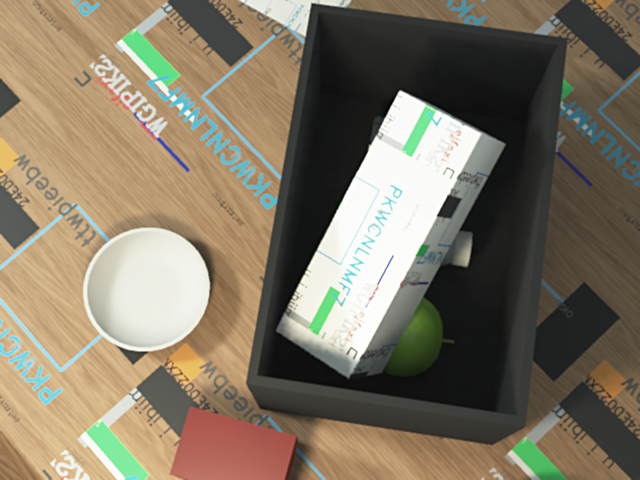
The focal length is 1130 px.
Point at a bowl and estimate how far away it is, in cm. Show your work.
Location: (146, 289)
Endpoints: (84, 289), (208, 289)
Size in pixels = 208 - 84 = 124 px
Actual size: about 10.7 cm
Distance = focal length * actual size / size in pixels = 1130 * 10.7 / 124 = 97.5 cm
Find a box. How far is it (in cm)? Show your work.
Location: (389, 237)
Endpoints: (323, 361), (452, 117)
Size in pixels = sqrt((452 - 323)^2 + (361 - 117)^2) = 276 px
Actual size: about 20.8 cm
Distance = focal length * actual size / size in pixels = 1130 * 20.8 / 276 = 85.2 cm
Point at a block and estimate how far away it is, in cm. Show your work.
Location: (231, 450)
Endpoints: (180, 440), (289, 471)
Size in pixels = sqrt((289 - 180)^2 + (471 - 440)^2) = 113 px
Actual size: about 9.1 cm
Distance = focal length * actual size / size in pixels = 1130 * 9.1 / 113 = 91.0 cm
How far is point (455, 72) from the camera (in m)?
0.95
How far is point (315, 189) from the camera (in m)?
1.02
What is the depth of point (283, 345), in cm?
98.2
